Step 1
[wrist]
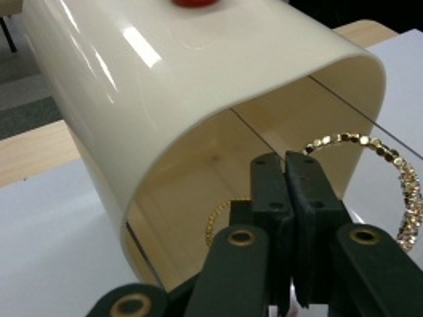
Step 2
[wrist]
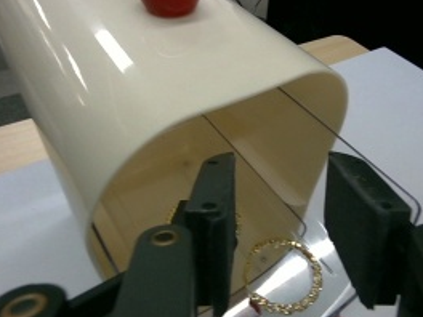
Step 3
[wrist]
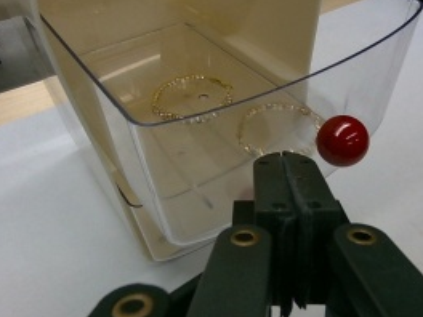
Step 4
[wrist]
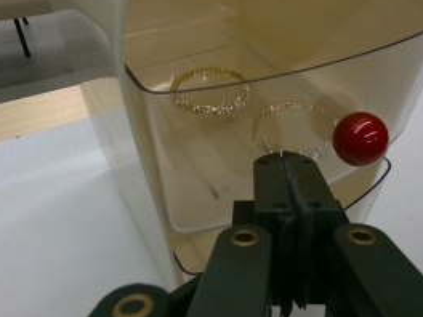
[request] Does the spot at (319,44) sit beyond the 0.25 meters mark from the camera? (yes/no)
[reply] no
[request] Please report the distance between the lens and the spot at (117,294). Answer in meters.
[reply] roughly 0.062 meters
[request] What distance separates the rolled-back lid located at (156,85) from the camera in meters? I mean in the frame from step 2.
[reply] roughly 0.117 meters
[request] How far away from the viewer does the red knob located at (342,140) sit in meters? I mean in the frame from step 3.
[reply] roughly 0.107 meters
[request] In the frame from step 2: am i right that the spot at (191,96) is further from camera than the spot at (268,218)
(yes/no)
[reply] no
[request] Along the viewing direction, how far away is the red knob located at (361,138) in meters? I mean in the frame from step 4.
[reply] roughly 0.101 meters
